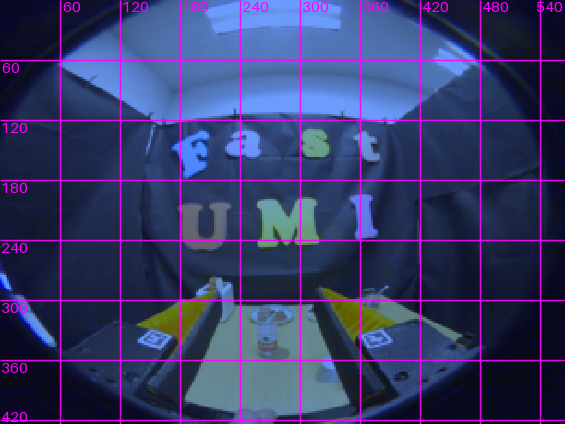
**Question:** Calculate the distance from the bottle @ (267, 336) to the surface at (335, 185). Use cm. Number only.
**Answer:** 100.8

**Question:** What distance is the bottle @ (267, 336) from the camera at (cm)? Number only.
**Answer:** 43.2

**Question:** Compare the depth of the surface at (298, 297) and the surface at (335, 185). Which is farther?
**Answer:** surface at (335, 185)

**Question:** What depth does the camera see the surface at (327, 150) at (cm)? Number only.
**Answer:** 122.7

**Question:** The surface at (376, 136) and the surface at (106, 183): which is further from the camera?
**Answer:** surface at (376, 136)

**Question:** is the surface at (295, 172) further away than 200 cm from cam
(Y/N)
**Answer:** N

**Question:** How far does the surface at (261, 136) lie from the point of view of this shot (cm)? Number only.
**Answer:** 122.4

